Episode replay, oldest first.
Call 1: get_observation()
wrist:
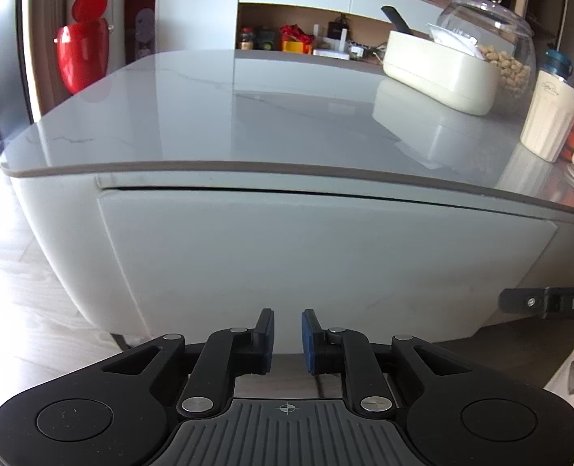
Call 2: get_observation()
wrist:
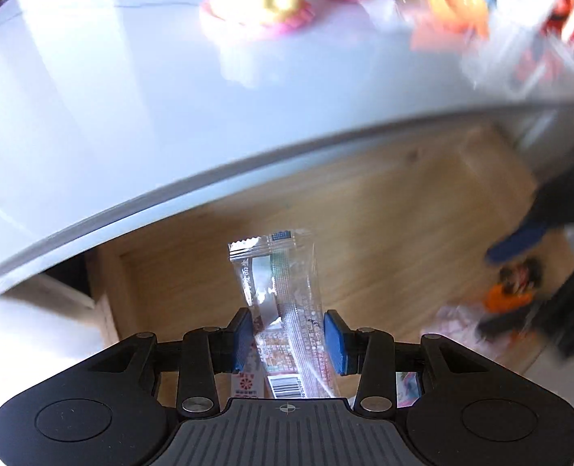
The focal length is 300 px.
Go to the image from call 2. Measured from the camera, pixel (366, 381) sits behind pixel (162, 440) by 2.2 cm.
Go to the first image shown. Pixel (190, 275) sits 26.2 cm from the camera.
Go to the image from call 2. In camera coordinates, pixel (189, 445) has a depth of 4.5 cm.
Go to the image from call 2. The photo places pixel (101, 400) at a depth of 5.2 cm.
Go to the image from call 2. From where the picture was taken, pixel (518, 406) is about 4.6 cm away.
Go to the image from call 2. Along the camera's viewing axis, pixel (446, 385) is 5.9 cm out.
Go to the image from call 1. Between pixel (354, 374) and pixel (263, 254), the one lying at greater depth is pixel (263, 254).
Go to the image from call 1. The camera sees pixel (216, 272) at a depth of 26.1 cm.
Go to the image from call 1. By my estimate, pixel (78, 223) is 22.0 cm from the camera.
